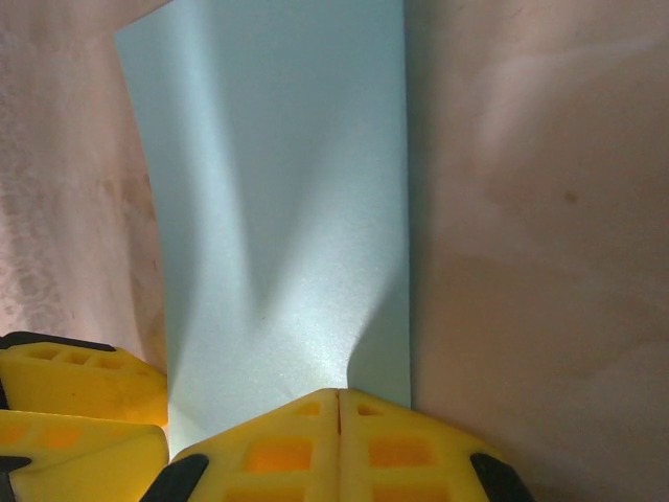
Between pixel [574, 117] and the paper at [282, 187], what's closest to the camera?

pixel [574, 117]

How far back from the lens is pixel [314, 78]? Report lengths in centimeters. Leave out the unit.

7.7

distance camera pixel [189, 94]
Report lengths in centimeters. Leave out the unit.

10.5

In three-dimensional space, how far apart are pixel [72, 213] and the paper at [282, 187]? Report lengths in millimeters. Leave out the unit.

150

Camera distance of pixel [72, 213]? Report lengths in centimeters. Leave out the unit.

19.1

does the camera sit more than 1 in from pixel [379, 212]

Yes.

